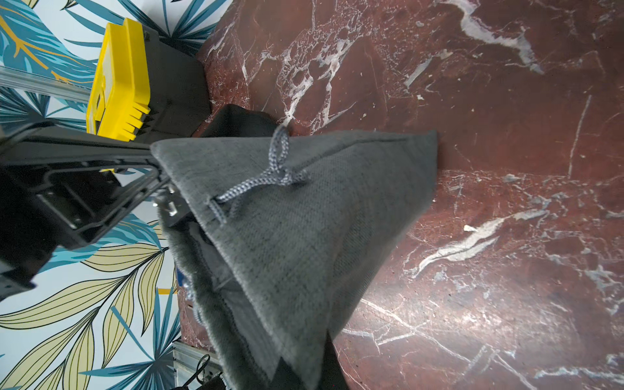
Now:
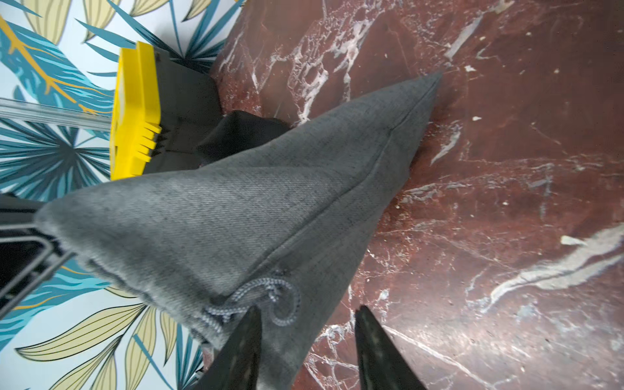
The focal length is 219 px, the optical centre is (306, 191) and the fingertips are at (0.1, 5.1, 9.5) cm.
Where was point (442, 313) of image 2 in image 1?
[386, 279]
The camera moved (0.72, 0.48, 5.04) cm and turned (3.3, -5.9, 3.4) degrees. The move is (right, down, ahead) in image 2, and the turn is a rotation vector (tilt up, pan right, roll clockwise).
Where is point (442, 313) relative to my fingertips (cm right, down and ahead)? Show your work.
Same point in image 1: (386, 279)
Lens distortion: small
With the camera's turn undone = (386, 279) rotated by (-3.3, 5.9, -3.4) degrees = (421, 293)
Disparity in x = 421 − 442 = -21 px
Pixels from centre = 421 − 306 = 115 px
Depth = (focal length × move right − pixels from centre × move ahead) ÷ disparity = (219 × 0.72 − 115 × 5.04) ÷ (-21) = (157.68 − 579.6) ÷ (-21) = -421.92 ÷ (-21) = 20.1 cm
Right of the camera ≈ 12.5 cm
Down from the camera ≈ 10.4 cm
From the fingertips = (right, down, depth) − fingertips = (12.5, 10.4, 20.1) − (0.1, 5.1, 9.5) = (12.4, 5.3, 10.6) cm
Would closing now pinch that exact spot? no
